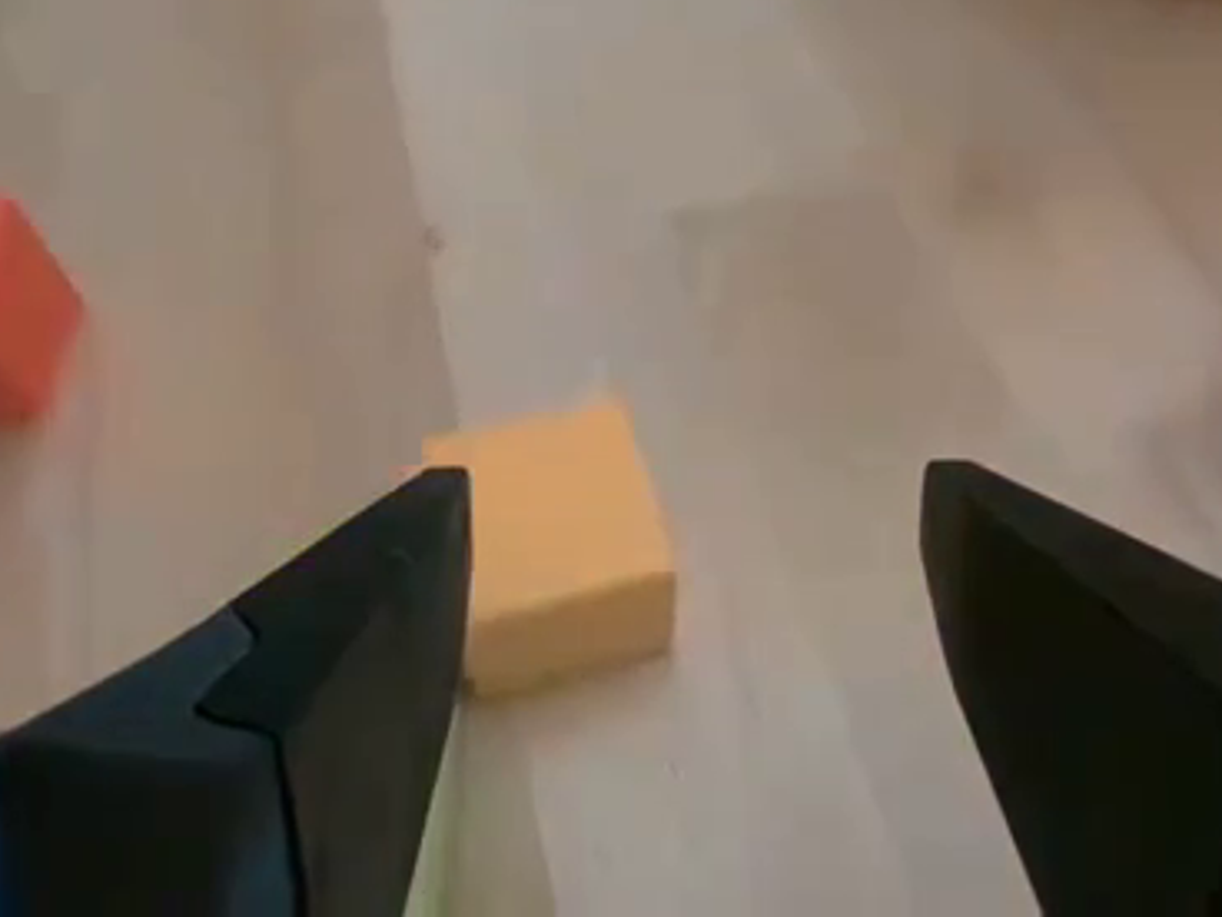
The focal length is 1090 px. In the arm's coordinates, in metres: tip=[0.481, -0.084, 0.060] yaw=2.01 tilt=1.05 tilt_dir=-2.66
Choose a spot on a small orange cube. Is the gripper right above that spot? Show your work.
Small orange cube: at (556, 583)
Where the gripper would land: (689, 724)
Error right in the picture ≈ -0.016 m
Error up in the picture ≈ 0.009 m
Picture right, in the arm's axes = (cos(yaw), sin(yaw)) = (cos(2.01), sin(2.01)) = (-0.425, 0.905)
Picture up, in the arm's axes = (-sin(yaw), cos(yaw)) = (-0.905, -0.425)
Move = error right × picture right + error up × picture up = -0.016 × (-0.425, 0.905) + 0.009 × (-0.905, -0.425) = (-0.001, -0.018) m
New position = tip + move = (0.481, -0.084) + (-0.001, -0.018) = (0.480, -0.102) m
Length of the move = √((-0.001)² + (-0.018)²) = 0.018 m
Lined up (within 0.02 m)? 0.018 < 0.02, so yes
